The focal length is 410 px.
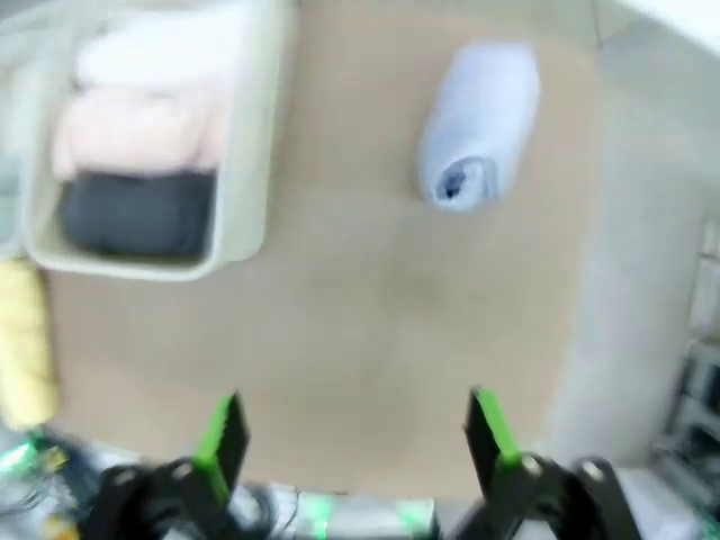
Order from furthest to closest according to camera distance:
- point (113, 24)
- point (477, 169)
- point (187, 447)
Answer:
point (187, 447) → point (113, 24) → point (477, 169)

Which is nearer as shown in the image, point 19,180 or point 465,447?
point 19,180

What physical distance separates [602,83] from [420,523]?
1538mm

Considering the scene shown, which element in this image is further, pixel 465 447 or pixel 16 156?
pixel 465 447

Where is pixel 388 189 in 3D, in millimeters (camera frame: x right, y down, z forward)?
(29, -93, 422)

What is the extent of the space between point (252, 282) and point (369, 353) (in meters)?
0.15

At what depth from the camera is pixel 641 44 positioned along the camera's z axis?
1.19 meters

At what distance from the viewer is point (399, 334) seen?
44.5 cm

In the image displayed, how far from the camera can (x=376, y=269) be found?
43.4 centimetres

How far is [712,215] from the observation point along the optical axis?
4.301 ft

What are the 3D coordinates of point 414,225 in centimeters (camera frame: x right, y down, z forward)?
(5.6, -5.6, 42.7)

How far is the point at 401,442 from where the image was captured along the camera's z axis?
1.530 ft

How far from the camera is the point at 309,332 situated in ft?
1.46

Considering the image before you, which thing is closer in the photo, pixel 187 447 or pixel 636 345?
pixel 187 447

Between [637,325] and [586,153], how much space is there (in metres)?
1.33

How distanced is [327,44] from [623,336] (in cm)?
154.7

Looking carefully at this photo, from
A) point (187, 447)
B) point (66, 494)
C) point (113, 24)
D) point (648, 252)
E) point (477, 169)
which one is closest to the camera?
point (477, 169)

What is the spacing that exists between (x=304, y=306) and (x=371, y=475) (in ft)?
0.76

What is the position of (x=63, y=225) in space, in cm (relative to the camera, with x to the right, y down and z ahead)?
(-30.6, -5.5, 34.2)

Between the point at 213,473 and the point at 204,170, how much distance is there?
319 mm

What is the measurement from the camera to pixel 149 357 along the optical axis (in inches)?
17.68

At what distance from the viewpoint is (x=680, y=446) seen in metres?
1.33

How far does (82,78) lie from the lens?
327 millimetres
